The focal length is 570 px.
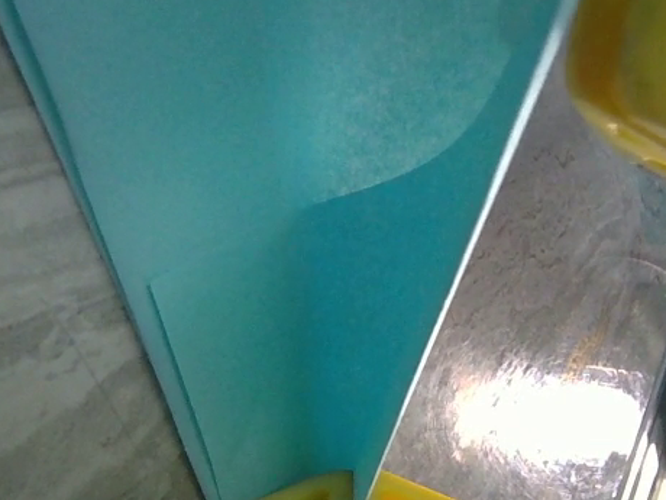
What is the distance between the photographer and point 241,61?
7.7 cm

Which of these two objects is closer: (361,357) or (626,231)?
(361,357)

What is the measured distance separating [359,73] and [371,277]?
3.3 centimetres

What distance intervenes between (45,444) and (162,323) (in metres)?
0.019

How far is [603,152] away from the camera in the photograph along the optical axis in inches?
7.87

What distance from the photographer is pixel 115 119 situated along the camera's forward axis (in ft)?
0.217

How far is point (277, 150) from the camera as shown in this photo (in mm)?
83

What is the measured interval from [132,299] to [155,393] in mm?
13

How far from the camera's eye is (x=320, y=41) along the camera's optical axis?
0.088 m

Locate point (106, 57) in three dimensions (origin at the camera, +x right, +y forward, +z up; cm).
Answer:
(-2.5, 6.5, 2.1)

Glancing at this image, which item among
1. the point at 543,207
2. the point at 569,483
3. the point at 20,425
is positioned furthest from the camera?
the point at 569,483

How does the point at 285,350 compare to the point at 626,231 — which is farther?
the point at 626,231

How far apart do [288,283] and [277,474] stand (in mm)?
30

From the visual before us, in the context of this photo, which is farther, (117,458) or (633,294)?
(633,294)

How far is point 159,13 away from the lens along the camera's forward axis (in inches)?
2.70

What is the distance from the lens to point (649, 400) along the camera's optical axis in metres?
0.265

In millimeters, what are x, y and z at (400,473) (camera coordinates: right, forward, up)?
(14, 112, -45)

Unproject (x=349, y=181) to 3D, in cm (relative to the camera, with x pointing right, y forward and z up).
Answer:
(0.3, 9.1, 1.1)

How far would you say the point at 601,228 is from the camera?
0.202m

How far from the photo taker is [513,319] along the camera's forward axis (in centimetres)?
15.0

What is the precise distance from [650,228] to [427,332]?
216mm

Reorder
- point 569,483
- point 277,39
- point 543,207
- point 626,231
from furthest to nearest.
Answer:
point 626,231, point 569,483, point 543,207, point 277,39
